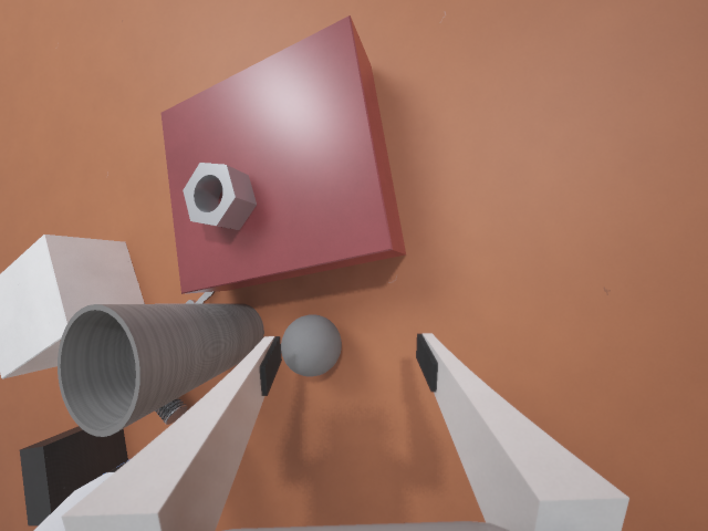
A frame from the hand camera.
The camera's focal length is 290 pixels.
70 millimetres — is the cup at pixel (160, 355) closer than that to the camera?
no
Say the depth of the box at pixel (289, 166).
186 millimetres
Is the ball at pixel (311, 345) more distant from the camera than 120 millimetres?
yes
